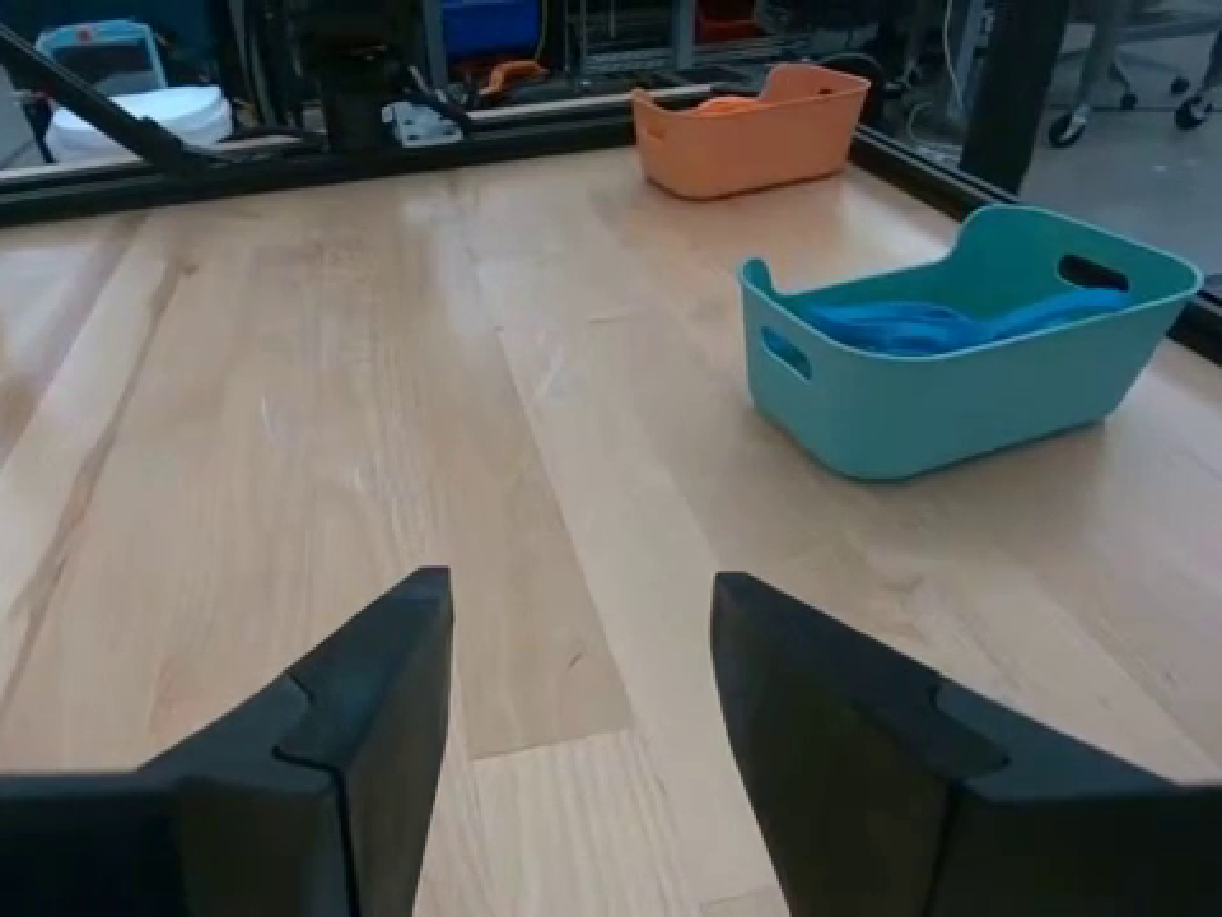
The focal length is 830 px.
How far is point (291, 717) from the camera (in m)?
0.065
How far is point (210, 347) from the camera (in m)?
0.449
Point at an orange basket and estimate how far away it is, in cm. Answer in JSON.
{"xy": [739, 143], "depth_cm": 55.6}
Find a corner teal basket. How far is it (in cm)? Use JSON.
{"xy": [892, 416], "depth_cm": 28.6}
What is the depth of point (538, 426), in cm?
36.1
